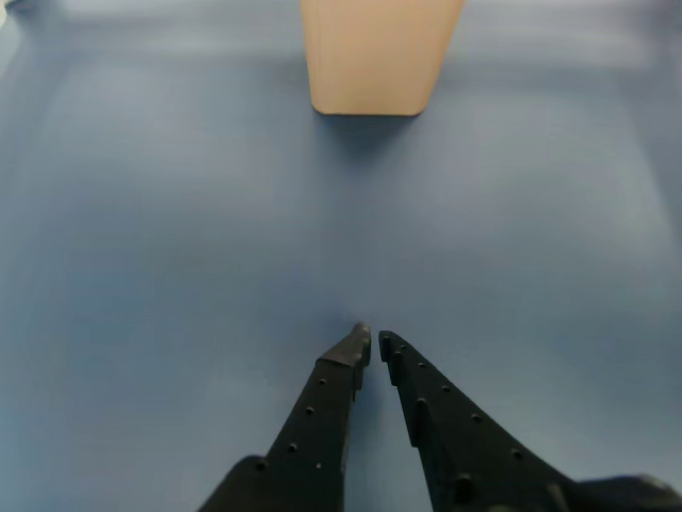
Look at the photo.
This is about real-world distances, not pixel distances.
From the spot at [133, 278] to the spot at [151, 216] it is 1.6 inches.
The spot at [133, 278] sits 6.2 inches from the camera.
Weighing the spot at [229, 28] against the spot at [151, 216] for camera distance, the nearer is the spot at [151, 216].
